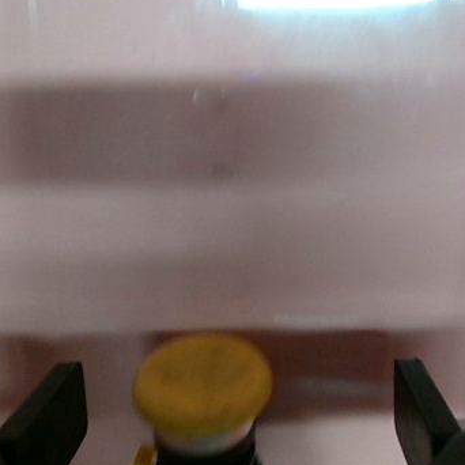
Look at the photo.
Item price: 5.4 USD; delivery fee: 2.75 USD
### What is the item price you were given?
The item price is 5.4 USD.

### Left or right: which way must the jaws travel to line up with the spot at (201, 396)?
left

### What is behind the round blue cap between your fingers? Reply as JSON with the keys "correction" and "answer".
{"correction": "the round cap is yellow, not blue", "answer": "a pale, shiny surface with darker reddish-brown bands"}

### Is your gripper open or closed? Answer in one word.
Open

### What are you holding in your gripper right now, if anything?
I'm not holding anything; my two fingers are spread apart.

